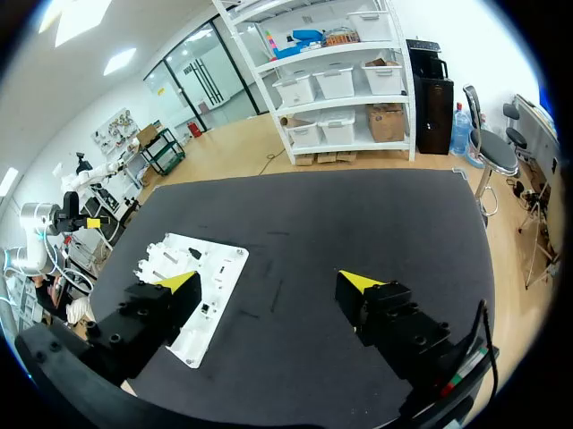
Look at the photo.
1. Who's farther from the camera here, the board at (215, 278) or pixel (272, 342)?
the board at (215, 278)
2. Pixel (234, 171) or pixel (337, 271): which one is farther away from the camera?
pixel (234, 171)
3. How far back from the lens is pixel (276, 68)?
approximately 1405 mm
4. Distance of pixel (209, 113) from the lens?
approximately 3297 mm
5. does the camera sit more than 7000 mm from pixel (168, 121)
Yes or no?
no
